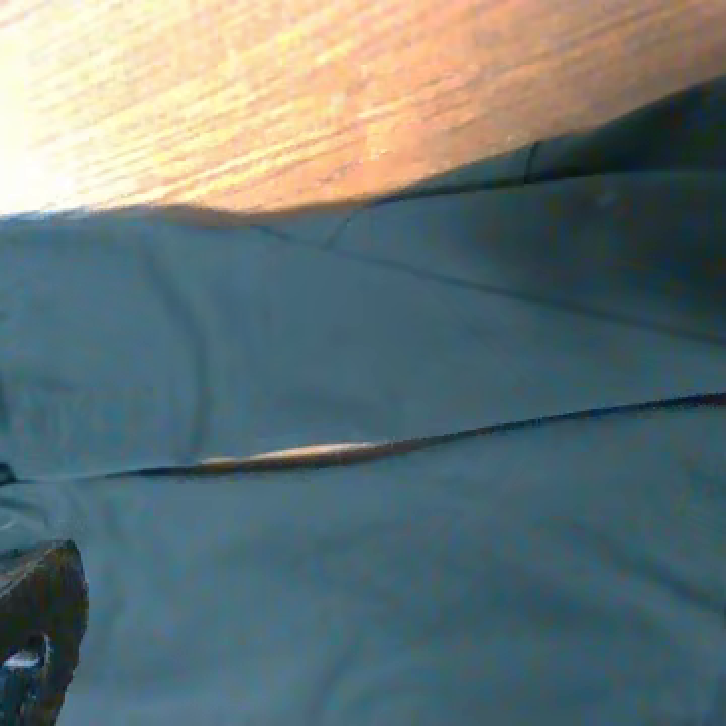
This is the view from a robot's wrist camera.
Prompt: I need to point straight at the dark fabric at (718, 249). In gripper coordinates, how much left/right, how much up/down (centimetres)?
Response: 8.6 cm right / 2.4 cm up.

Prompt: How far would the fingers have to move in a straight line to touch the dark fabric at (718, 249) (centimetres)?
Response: 13.8 cm.

